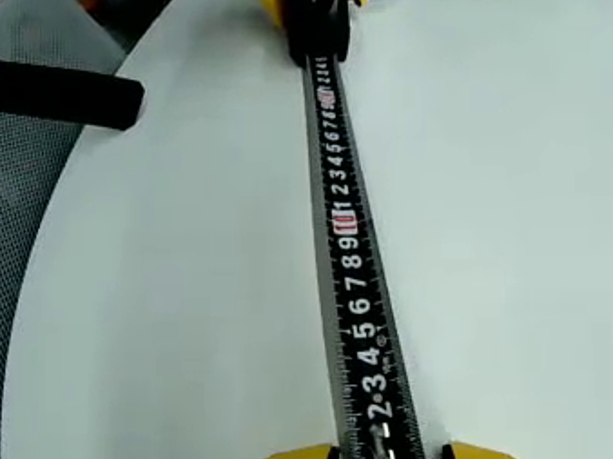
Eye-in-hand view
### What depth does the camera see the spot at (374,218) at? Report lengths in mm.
About 175 millimetres from the camera.

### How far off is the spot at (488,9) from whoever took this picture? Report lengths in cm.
Roughly 29.7 centimetres from the viewpoint.

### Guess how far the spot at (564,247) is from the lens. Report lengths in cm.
The depth is 14.9 centimetres.

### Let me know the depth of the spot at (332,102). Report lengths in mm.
Looks like 222 millimetres.

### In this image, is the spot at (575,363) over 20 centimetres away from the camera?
no

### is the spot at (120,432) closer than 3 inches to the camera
no

